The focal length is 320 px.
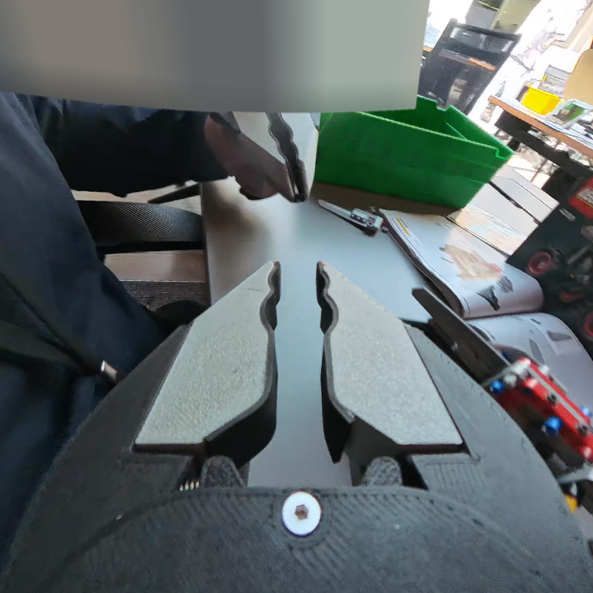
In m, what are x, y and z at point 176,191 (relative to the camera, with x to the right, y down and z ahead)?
(-0.366, -0.320, 0.972)

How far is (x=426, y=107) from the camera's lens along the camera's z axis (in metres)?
0.582

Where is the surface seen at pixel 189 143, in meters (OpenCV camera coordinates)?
(-0.114, -0.164, 0.340)

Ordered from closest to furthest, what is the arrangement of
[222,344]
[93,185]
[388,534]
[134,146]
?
[388,534] → [222,344] → [134,146] → [93,185]

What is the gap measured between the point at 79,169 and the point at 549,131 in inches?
88.24

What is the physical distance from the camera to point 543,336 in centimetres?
31.7

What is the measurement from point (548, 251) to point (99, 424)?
1.444ft

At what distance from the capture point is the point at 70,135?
0.321 m

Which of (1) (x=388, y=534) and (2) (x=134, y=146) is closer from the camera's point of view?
(1) (x=388, y=534)

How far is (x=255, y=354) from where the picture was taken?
0.085 metres

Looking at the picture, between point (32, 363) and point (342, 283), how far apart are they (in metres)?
0.171

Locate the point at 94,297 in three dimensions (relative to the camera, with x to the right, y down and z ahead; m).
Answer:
(-0.152, 0.001, 0.240)

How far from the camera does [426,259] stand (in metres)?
0.373

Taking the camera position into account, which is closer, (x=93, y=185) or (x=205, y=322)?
(x=205, y=322)

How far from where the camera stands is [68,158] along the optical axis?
1.091ft

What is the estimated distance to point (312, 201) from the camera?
0.418 meters

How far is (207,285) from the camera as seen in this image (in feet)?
0.929

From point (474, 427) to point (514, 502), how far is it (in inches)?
0.58

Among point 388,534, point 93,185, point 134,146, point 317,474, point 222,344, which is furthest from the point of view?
point 93,185

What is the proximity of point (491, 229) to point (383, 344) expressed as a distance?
0.516 m

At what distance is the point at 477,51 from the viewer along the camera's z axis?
55.01 inches

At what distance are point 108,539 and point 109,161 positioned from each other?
392 millimetres

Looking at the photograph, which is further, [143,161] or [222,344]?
[143,161]
